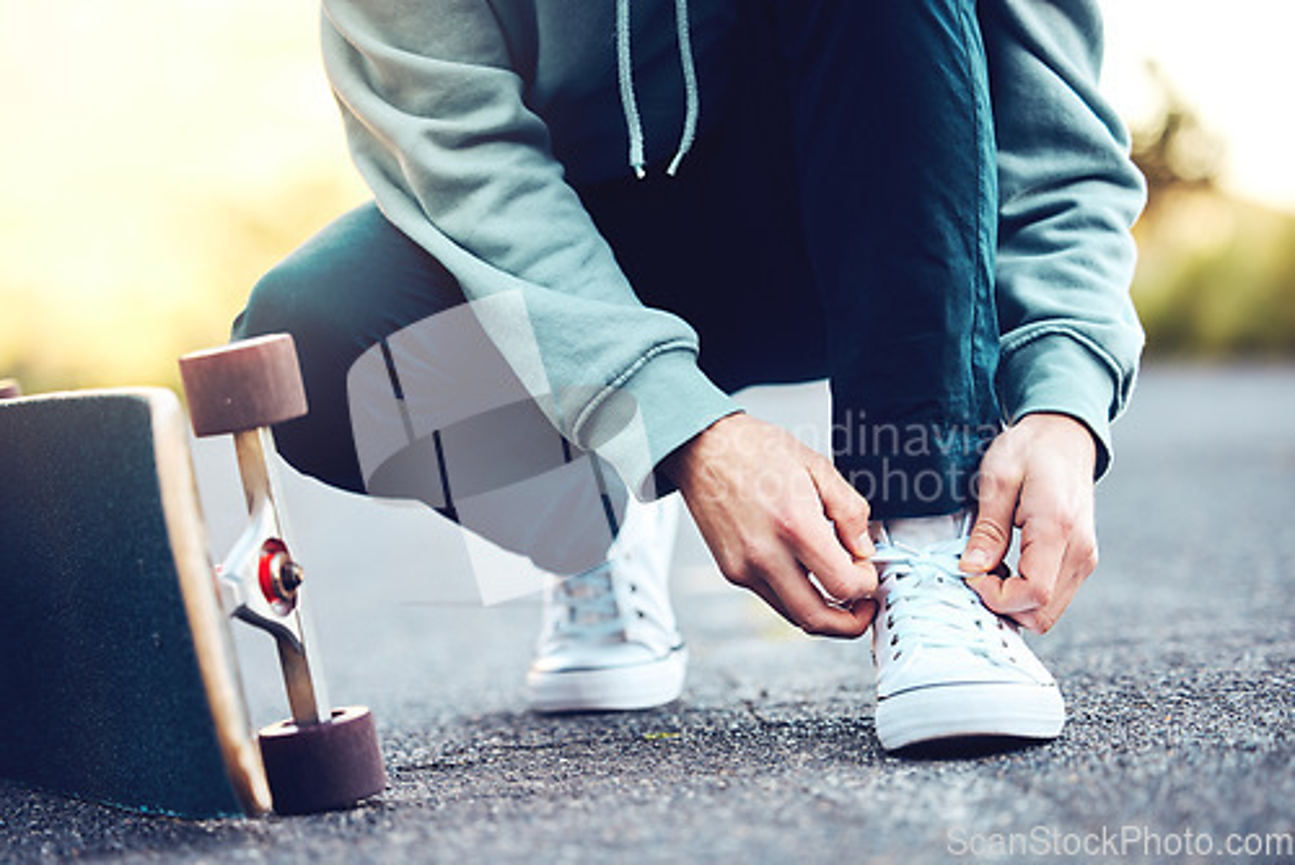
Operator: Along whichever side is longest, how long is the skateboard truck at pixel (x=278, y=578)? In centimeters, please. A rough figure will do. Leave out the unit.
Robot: 24
